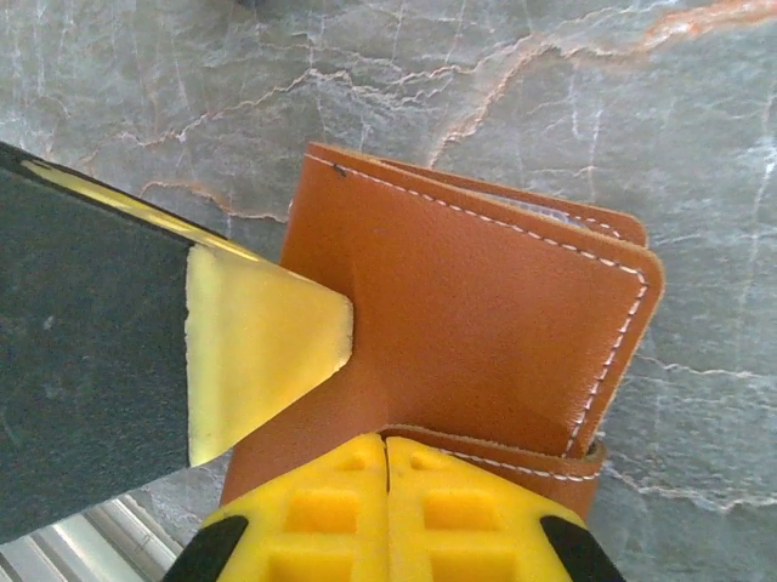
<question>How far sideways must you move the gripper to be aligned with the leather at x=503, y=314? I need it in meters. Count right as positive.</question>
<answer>0.017</answer>
